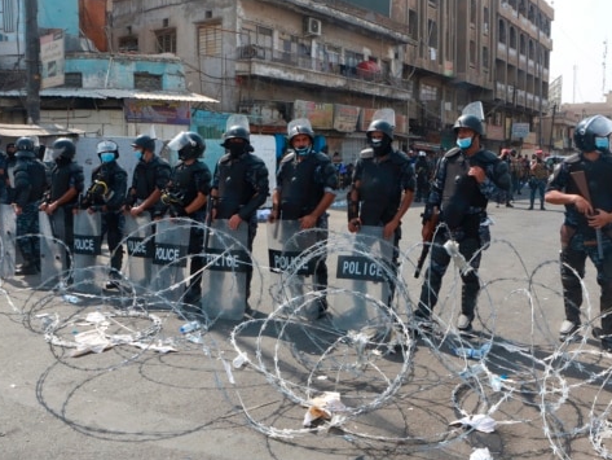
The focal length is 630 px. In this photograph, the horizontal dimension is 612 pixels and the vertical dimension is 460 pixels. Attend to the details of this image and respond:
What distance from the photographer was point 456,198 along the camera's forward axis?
5.44 m

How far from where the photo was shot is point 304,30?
26650 mm

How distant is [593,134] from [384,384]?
2.72 meters

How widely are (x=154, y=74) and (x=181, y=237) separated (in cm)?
1461

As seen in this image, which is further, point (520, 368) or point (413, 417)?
point (520, 368)

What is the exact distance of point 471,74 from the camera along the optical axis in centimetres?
4171

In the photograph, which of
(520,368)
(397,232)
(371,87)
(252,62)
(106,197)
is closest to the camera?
(520,368)

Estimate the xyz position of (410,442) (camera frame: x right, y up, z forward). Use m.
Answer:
(0.60, -1.21, 3.57)

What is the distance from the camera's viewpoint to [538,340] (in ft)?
18.5

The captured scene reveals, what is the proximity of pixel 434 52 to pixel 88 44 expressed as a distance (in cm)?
2275

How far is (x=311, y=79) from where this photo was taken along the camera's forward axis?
85.2 feet

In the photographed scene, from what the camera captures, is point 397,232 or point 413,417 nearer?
point 413,417

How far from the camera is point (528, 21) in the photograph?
2150 inches

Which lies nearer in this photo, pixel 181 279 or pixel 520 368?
pixel 520 368

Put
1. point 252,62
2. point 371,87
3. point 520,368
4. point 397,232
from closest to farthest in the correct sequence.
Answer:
1. point 520,368
2. point 397,232
3. point 252,62
4. point 371,87

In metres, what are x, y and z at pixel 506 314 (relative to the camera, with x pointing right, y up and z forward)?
(2.12, -0.89, 6.54)

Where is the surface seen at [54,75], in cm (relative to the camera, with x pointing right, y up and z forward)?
(-560, 344, 1438)

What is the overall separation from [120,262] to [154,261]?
1.17 metres

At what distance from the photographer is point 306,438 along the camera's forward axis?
3.63m

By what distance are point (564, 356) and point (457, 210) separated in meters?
1.50

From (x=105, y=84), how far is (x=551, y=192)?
1669cm

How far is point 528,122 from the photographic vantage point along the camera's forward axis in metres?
56.7

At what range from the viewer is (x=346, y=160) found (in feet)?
94.8
